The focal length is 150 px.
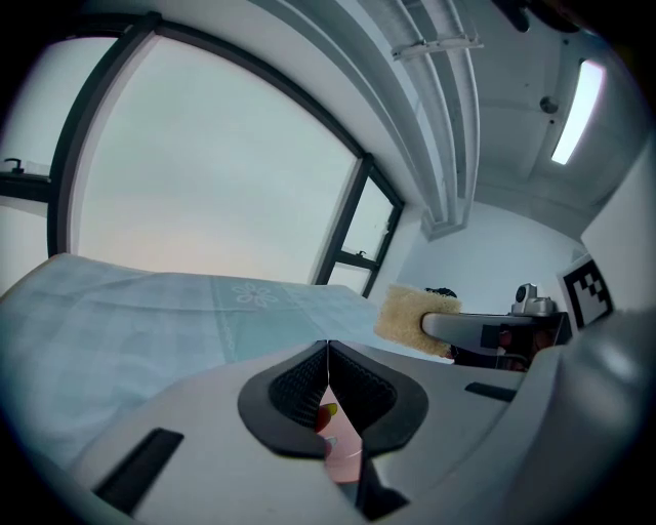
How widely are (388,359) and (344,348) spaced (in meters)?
0.03

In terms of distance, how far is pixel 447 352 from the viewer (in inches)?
4.81

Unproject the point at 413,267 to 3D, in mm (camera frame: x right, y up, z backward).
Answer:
(1273, -45, -2106)

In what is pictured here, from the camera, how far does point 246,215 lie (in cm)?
79.0

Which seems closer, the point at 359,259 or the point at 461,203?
the point at 359,259

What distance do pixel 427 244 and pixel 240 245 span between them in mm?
2688

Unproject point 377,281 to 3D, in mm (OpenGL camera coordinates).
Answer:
(643, -222, -1905)

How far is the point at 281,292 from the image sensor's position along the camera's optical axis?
60.1 cm

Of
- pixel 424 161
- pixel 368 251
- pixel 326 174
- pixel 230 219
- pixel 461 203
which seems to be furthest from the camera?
pixel 461 203

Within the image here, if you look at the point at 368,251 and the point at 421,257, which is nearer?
the point at 368,251

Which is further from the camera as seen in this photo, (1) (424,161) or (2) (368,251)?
(2) (368,251)

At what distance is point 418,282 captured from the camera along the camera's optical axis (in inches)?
93.63

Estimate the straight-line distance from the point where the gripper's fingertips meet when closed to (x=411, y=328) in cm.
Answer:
8.8

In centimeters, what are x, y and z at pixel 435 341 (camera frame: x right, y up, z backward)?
(11.0, -7.9, -12.9)

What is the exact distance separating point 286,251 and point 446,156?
1517 millimetres

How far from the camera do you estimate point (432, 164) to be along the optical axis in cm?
114.5

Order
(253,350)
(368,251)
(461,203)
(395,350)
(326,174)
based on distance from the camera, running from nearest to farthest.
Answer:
(253,350) < (395,350) < (326,174) < (368,251) < (461,203)

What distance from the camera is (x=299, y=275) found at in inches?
47.87

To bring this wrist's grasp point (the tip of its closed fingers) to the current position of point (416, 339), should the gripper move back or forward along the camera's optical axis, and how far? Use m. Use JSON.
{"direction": "forward", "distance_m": 0.029}

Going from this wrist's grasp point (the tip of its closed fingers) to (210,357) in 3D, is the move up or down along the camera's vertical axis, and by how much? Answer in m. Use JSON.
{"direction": "down", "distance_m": 0.115}

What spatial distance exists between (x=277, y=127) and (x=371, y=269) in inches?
66.05

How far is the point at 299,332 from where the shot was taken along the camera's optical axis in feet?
1.32

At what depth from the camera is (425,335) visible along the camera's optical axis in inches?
5.30

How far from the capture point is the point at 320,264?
4.174 ft

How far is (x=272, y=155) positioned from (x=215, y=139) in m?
0.31

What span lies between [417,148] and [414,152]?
0.05 meters

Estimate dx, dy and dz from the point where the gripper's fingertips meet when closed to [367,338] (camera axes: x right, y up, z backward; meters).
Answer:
(0.129, -0.202, -0.378)
